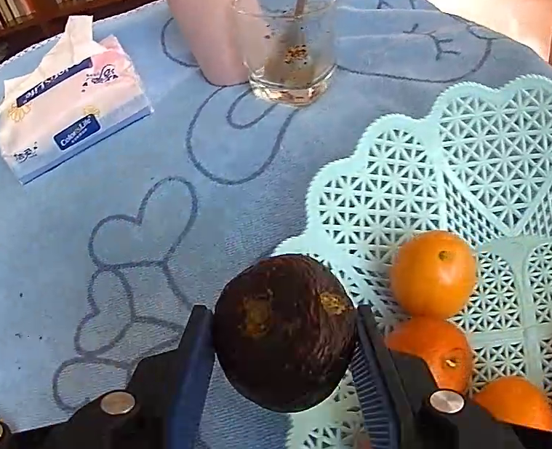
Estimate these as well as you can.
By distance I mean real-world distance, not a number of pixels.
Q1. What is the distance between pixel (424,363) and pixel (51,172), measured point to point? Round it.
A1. Approx. 32 cm

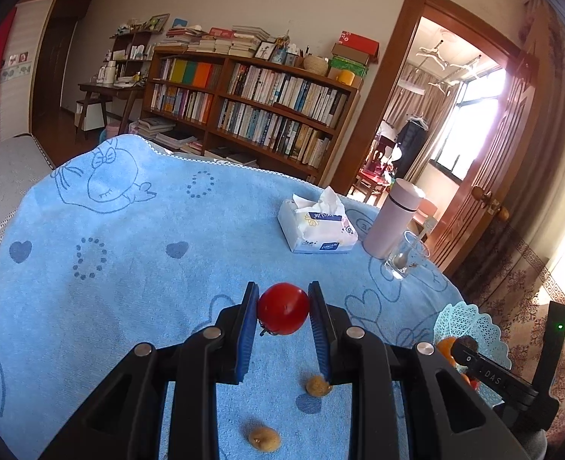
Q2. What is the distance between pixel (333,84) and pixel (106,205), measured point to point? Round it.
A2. Approx. 116 cm

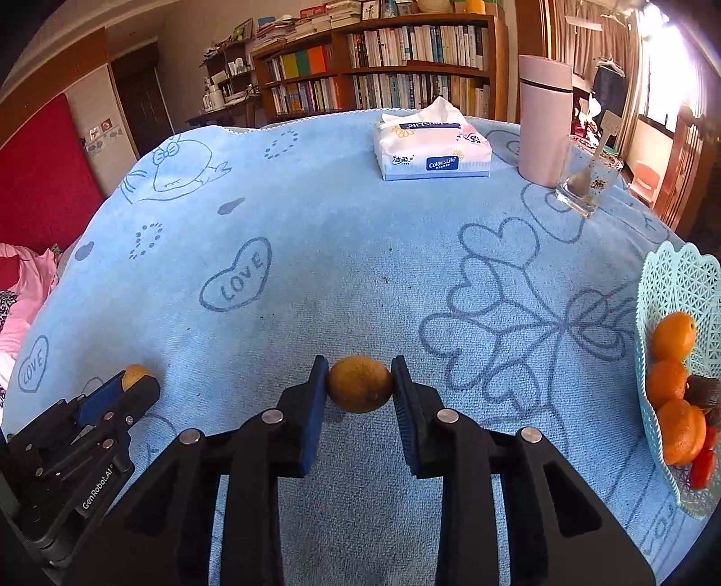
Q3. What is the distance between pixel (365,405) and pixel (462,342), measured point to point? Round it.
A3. Approx. 8 cm

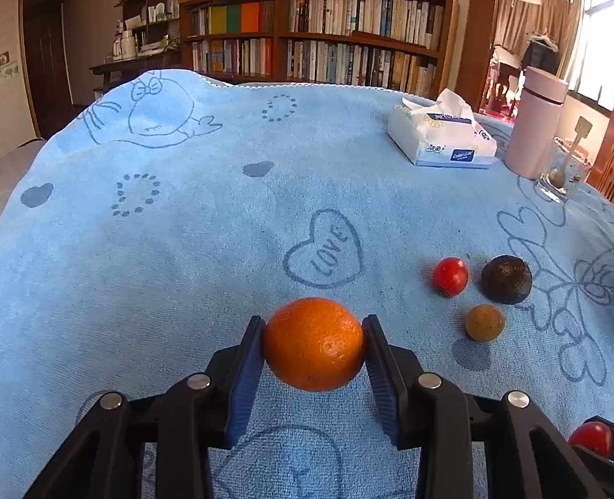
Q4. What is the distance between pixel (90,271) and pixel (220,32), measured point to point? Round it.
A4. Approx. 187 cm

